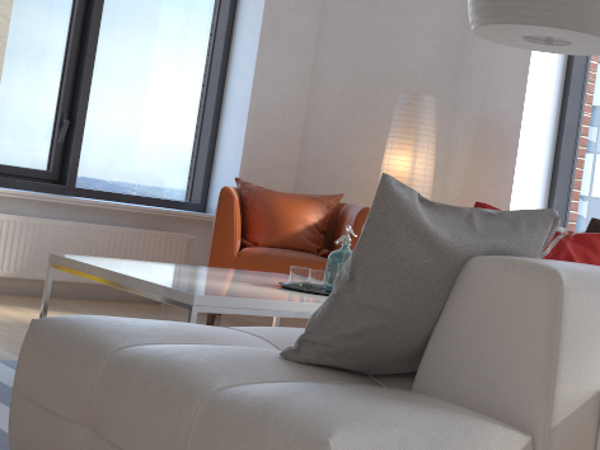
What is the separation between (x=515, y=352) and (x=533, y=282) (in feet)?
0.46

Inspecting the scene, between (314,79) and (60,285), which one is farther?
(314,79)

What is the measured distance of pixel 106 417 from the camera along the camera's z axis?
7.92 feet

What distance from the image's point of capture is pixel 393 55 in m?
7.56

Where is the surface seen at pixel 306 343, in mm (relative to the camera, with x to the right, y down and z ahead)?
(16, 251, 2411)

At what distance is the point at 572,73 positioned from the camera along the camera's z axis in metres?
7.12

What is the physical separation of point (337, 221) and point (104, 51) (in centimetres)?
185

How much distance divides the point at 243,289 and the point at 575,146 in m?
3.87

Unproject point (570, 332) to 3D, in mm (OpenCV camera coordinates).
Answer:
(516, 206, 2130)

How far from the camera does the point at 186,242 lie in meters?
7.28

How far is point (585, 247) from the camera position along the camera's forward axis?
104 inches

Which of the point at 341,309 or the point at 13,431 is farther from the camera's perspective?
the point at 13,431

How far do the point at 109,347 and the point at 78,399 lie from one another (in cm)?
13

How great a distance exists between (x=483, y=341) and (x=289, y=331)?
847 mm

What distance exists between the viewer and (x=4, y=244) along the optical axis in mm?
6607

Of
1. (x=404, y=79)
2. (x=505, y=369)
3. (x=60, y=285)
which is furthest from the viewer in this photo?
(x=404, y=79)

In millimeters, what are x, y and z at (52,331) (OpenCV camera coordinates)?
(-574, 246, 2714)

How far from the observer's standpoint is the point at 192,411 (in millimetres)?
2164

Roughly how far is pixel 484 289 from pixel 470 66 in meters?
5.32

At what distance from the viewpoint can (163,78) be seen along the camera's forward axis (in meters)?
7.54

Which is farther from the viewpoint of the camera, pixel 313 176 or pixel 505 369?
pixel 313 176

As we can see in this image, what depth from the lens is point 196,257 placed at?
746cm

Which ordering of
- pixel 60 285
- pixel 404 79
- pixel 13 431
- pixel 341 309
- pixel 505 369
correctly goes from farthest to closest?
pixel 404 79
pixel 60 285
pixel 13 431
pixel 341 309
pixel 505 369
